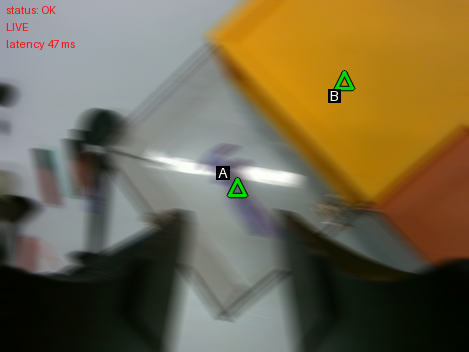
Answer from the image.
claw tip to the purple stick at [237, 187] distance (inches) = 10.9
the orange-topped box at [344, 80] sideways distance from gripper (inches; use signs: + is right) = 2.9
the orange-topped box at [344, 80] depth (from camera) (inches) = 7.4
